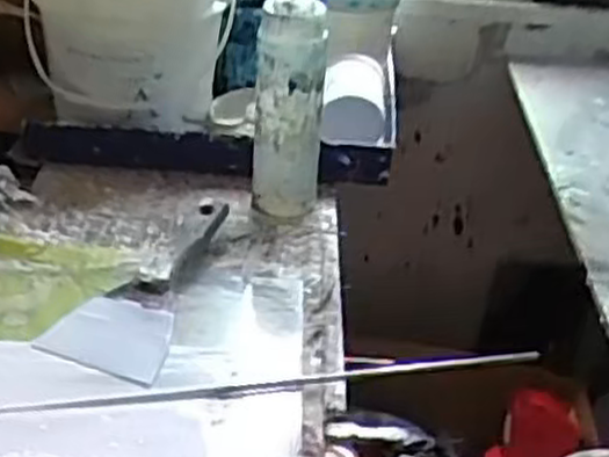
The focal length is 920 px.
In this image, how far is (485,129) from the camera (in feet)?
4.188

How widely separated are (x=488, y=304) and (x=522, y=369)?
4.14 inches

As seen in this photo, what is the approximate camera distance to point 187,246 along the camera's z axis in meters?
0.750

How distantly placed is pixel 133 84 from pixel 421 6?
40.1cm

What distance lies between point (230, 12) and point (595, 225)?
0.424 meters

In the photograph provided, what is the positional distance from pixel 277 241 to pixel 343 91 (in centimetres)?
23.0

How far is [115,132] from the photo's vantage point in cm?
91.2

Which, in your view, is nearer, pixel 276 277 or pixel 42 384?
pixel 42 384

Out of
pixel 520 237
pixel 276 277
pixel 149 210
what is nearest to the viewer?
pixel 276 277

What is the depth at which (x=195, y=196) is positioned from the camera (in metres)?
0.880

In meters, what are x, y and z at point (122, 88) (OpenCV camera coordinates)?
(-0.179, -0.137, 0.897)

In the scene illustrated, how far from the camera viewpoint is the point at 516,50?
1209 mm

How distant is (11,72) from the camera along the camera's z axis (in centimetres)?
104.3

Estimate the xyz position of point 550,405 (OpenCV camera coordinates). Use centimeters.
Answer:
(31.7, 22.9, 120.7)

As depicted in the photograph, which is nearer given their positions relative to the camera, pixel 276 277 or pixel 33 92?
pixel 276 277

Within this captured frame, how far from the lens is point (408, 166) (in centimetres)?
127.5

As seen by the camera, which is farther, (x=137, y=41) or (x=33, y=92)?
(x=33, y=92)

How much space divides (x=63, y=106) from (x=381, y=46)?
13.98 inches

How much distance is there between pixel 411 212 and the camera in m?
1.321

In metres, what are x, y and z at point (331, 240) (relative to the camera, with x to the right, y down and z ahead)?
(0.024, 0.011, 0.837)

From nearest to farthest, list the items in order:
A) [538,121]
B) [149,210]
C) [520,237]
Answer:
1. [149,210]
2. [538,121]
3. [520,237]

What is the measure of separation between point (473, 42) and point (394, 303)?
392 mm

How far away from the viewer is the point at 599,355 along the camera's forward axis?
1.399m
